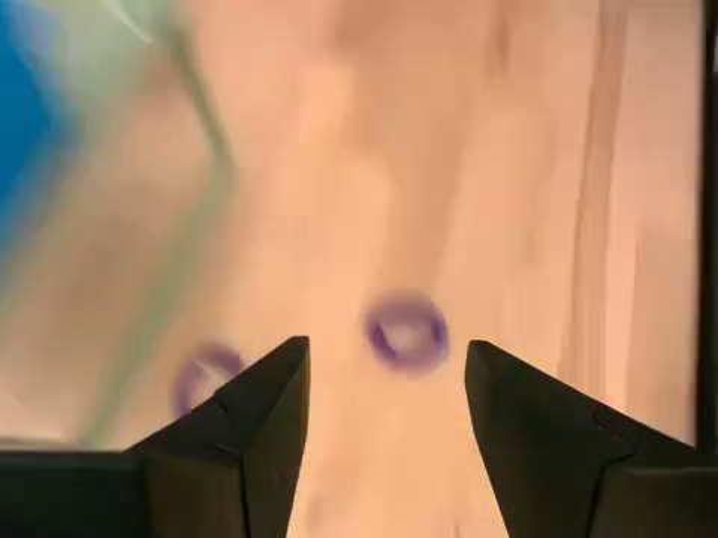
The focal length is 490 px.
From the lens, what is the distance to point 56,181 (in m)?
0.379

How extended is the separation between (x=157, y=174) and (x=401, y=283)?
0.708ft

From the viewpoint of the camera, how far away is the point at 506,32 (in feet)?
1.525

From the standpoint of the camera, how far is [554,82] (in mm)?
447

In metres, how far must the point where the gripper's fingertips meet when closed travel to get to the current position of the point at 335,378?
0.237

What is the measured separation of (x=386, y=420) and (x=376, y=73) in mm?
299

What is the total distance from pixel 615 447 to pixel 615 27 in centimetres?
53.1

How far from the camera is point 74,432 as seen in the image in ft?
1.028

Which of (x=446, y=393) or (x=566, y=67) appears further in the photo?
(x=566, y=67)

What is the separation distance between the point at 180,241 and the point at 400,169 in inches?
7.32

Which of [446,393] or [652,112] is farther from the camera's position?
[652,112]

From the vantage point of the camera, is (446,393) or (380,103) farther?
(380,103)

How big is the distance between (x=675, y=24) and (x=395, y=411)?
463mm

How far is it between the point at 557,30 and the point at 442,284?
0.289 meters

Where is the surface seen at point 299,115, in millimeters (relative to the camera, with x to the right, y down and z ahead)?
(-51, -132, 417)

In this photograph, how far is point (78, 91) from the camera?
0.411 m

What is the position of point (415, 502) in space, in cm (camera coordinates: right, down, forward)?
(3.6, 15.2, 31.3)

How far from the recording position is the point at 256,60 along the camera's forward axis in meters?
0.435

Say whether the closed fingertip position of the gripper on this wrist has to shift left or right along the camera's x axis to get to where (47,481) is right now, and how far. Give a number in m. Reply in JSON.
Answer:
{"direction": "left", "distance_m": 0.029}

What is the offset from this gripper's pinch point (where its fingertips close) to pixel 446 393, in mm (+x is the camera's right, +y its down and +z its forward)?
(55, 67, 231)

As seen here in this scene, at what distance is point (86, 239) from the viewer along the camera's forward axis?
36.3 cm

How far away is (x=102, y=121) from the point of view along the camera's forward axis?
1.321 feet

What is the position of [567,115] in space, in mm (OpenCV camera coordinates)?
(184, -135, 435)

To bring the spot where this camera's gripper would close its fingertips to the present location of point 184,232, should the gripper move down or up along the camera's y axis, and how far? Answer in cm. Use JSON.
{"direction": "up", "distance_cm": 4.9}

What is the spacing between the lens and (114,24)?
439mm
